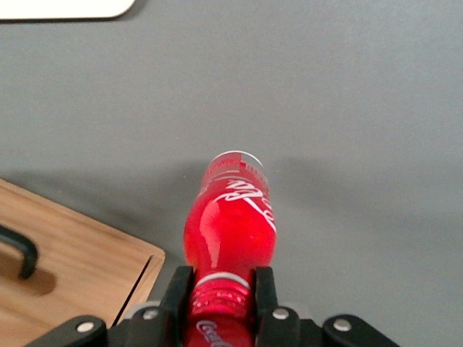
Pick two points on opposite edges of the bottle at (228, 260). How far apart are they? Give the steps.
Actual span ~ 4.1 cm
Edges: (187, 260), (271, 260)
Apparent span = 271 - 187 = 84 px
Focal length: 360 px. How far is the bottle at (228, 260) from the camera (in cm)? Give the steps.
Distance = focal length * actual span / apparent span = 360 * 4.1 / 84 = 17.6 cm
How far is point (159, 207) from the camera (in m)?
0.416
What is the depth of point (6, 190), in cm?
38.9
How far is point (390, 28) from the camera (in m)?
0.364
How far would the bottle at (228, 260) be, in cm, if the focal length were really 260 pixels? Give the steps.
Distance = focal length * actual span / apparent span = 260 * 4.1 / 84 = 12.7 cm
